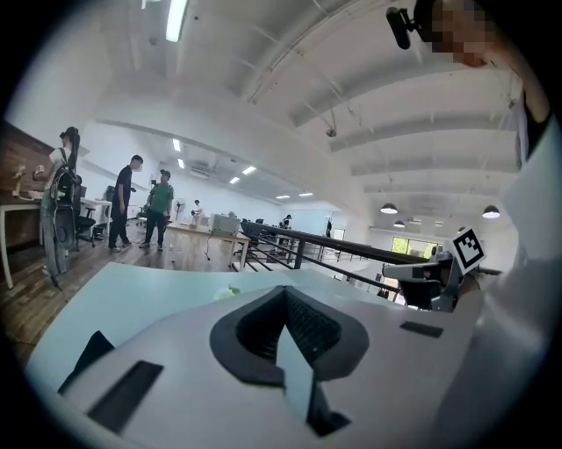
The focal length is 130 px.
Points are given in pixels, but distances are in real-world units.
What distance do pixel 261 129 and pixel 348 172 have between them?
345.9 cm

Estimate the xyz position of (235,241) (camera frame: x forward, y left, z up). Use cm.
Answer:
(191.0, 67.9, -27.5)

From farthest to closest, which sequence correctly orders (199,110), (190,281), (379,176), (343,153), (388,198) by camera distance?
(388,198), (379,176), (343,153), (199,110), (190,281)

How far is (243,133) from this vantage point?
219.4cm

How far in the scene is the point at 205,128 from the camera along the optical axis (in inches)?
71.05

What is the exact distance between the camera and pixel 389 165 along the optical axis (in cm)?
332.9

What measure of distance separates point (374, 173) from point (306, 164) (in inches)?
101.62

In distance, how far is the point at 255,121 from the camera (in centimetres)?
227.1

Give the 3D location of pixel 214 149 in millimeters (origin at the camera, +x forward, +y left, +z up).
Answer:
(2030, 1179, 1312)

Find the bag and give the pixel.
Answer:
(87,352)

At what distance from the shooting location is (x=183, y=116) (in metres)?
1.561

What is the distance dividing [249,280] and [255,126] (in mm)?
2830

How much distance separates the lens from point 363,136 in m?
2.672

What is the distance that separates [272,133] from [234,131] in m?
0.827

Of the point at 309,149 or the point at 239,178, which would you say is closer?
the point at 309,149

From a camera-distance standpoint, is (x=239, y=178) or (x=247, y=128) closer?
(x=247, y=128)

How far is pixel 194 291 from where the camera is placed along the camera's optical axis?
1.223ft

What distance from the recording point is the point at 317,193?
370.3 cm
